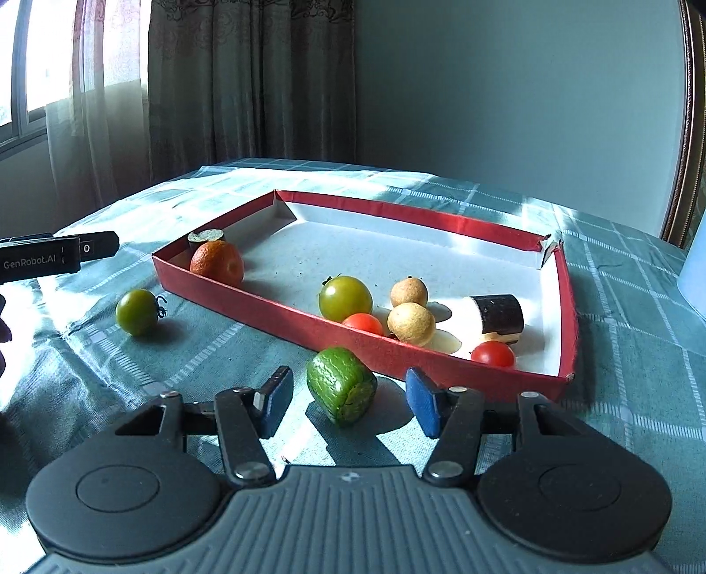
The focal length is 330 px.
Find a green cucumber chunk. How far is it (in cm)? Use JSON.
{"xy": [342, 383], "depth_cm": 14.9}
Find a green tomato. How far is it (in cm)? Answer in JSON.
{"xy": [345, 298], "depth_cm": 20.8}
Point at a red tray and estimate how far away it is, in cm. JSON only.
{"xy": [282, 311], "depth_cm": 19.0}
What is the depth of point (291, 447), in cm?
14.8
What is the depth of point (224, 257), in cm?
23.6
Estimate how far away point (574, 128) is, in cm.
74.4
